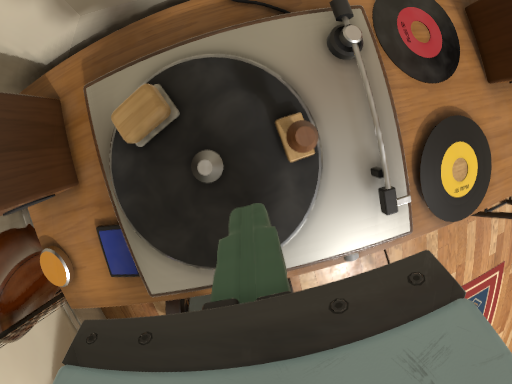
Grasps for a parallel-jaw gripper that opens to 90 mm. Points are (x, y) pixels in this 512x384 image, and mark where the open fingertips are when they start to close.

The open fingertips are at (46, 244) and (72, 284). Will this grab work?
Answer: Yes

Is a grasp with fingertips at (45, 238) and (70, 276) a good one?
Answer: No

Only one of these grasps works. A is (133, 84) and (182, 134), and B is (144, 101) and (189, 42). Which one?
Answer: A

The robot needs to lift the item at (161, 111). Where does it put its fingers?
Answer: [[133, 84], [164, 148]]

